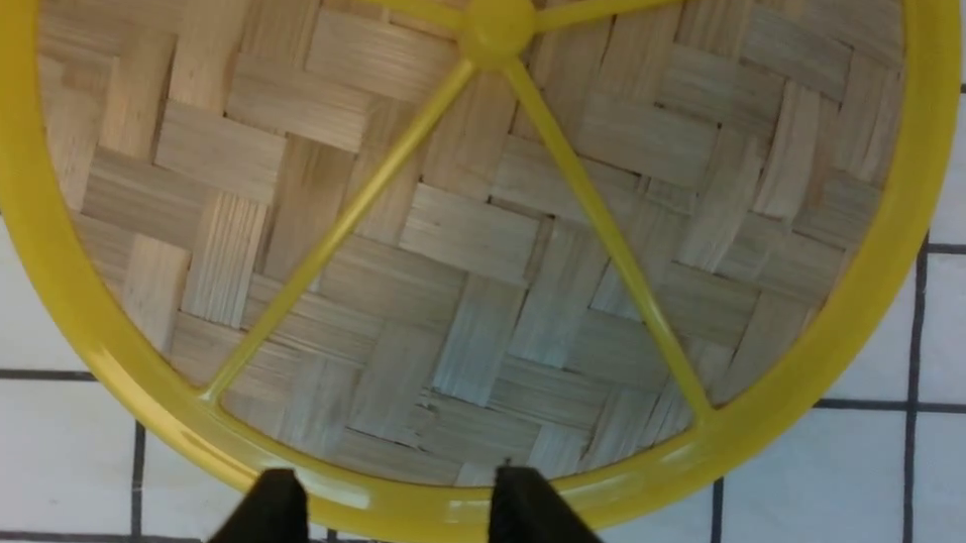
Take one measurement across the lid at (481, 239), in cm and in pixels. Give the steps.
Actual span ≈ 20.4 cm
Edge pixels: (15, 239), (920, 239)
Span in the image = 920 − 15 = 905 px
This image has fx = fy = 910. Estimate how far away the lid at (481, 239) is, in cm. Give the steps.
Depth = focal length × actual span ÷ span in the image = 910 × 20.4 ÷ 905 = 20.5 cm
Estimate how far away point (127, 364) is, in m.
0.202
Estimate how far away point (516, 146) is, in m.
0.190
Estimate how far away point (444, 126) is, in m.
0.189
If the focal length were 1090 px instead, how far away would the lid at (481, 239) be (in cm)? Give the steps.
Depth = focal length × actual span ÷ span in the image = 1090 × 20.4 ÷ 905 = 24.6 cm
